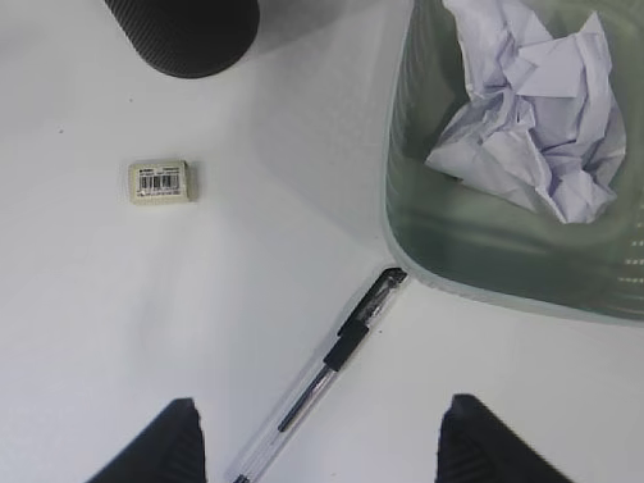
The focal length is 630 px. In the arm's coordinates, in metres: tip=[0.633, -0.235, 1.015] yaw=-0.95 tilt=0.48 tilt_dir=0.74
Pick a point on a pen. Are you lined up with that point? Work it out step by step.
Pen: at (320, 378)
Spot straight below the gripper: (332, 347)
Error right in the picture ≈ -0.006 m
Error up in the picture ≈ -0.018 m
Picture right, in the arm's axes = (cos(yaw), sin(yaw)) = (cos(-0.95), sin(-0.95)) = (0.582, -0.813)
Picture up, in the arm's axes = (-sin(yaw), cos(yaw)) = (0.813, 0.582)
Move = error right × picture right + error up × picture up = -0.006 × (0.582, -0.813) + (-0.018) × (0.813, 0.582) = (-0.018, -0.006) m
Goal = tip + move = (0.633, -0.235) + (-0.018, -0.006) = (0.615, -0.241) m
Distance to move = √((-0.018)² + (-0.006)²) = 0.019 m
Lined up (within 0.02 m)? 0.019 < 0.02, so yes
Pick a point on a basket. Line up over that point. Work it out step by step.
Basket: at (512, 263)
Spot straight below the gripper: (332, 347)
Error right in the picture ≈ 0.100 m
Error up in the picture ≈ 0.047 m
Picture right, in the arm's axes = (cos(yaw), sin(yaw)) = (cos(-0.95), sin(-0.95)) = (0.582, -0.813)
Picture up, in the arm's axes = (-sin(yaw), cos(yaw)) = (0.813, 0.582)
Move = error right × picture right + error up × picture up = 0.100 × (0.582, -0.813) + 0.047 × (0.813, 0.582) = (0.096, -0.054) m
Goal = tip + move = (0.633, -0.235) + (0.096, -0.054) = (0.729, -0.289) m
Distance to move = √(0.096² + (-0.054)²) = 0.110 m
Lined up before moving (within 0.02 m)? 0.110 ≥ 0.02, so no
